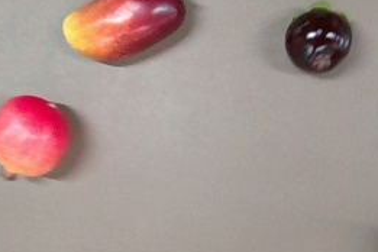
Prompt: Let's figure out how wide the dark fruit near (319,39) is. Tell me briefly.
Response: Looks like 6.0 centimeters.

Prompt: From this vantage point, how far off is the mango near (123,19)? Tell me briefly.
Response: Around 52.7 centimeters.

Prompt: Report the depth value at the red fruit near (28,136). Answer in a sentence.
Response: The red fruit near (28,136) sits about 52.4 centimeters away.

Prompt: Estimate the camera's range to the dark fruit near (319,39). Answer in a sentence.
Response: It's about 50.3 centimeters away.

